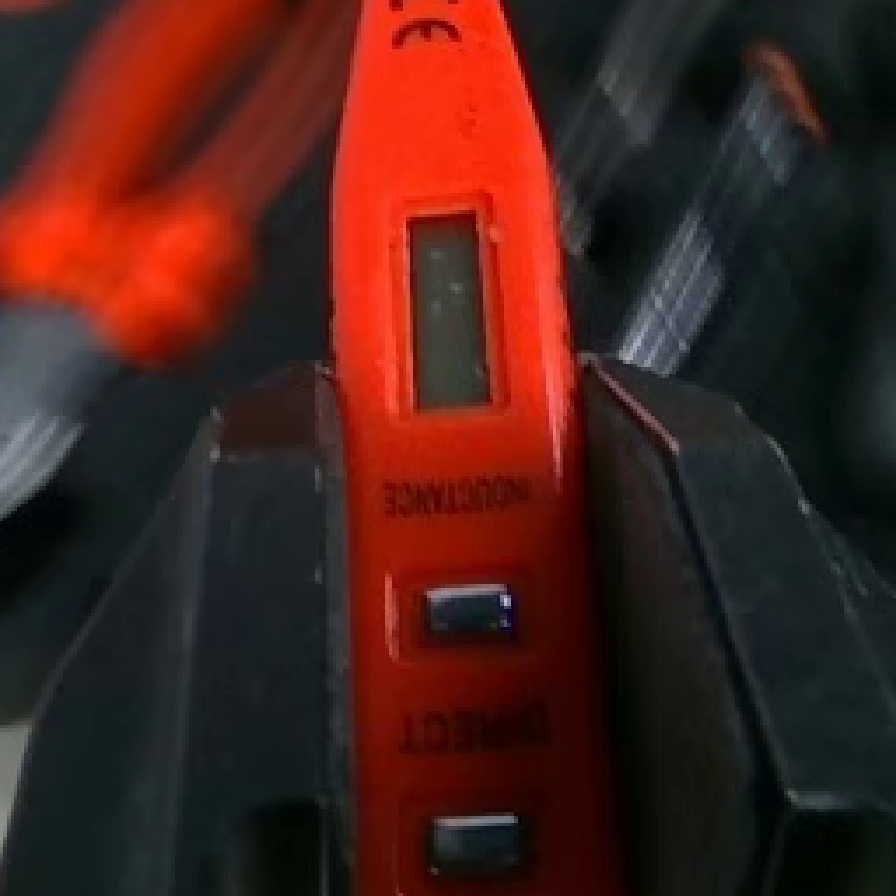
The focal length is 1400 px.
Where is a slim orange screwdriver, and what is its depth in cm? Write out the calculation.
Position in the image: (449, 372)
Endpoints: (333, 363), (571, 354)
Apparent span = √((571 - 333)² + (363 - 354)²) = 238 px
Actual span ≈ 1.5 cm
Depth = focal length × actual span / apparent span = 1400 × 1.5 / 238 = 8.8 cm
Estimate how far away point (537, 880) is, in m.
0.079
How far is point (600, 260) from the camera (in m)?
0.212
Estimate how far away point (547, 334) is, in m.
0.091
